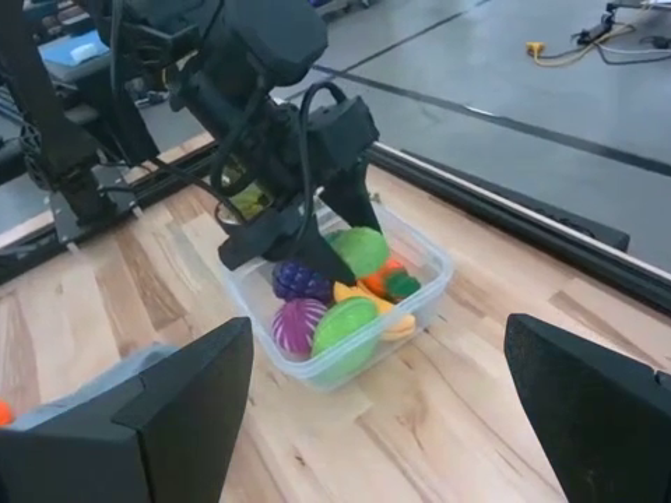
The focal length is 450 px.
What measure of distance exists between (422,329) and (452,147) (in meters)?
2.094

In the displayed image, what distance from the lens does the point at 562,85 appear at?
2.524 metres

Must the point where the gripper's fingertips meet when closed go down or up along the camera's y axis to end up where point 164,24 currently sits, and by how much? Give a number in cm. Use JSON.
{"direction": "up", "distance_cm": 17.8}

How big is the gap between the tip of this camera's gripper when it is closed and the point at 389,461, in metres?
0.263

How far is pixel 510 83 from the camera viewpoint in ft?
8.888

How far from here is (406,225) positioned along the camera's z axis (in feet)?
1.383

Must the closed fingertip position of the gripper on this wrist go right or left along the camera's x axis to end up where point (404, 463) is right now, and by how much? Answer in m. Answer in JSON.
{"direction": "right", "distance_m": 0.040}

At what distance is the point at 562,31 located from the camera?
3.096 metres

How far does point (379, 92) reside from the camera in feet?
10.083

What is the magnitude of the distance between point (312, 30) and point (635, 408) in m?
0.289

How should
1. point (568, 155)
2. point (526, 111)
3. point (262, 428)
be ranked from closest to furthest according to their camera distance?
1. point (262, 428)
2. point (568, 155)
3. point (526, 111)

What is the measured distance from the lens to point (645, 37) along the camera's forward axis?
8.923ft

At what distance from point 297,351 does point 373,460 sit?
0.113 meters

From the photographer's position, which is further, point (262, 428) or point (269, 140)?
point (262, 428)

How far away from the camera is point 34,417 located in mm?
384

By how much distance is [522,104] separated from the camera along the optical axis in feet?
8.167

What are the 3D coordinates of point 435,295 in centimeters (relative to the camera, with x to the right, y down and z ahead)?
(7.9, 3.5, 35.9)

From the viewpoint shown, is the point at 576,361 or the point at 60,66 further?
the point at 60,66

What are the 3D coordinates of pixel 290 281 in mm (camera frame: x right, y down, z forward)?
(-43, 29, 437)

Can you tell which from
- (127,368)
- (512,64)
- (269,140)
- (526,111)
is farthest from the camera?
(512,64)

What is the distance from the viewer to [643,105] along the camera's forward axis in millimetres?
2177

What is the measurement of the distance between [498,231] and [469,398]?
0.204 metres

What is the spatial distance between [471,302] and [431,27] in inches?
157.21

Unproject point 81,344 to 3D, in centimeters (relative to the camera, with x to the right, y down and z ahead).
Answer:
(-29.0, 10.7, 51.7)

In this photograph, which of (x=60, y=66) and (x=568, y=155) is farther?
(x=568, y=155)

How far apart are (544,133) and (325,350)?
223.3 cm

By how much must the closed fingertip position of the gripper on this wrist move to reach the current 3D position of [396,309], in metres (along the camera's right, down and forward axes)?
(0.036, 0.026, 0.243)
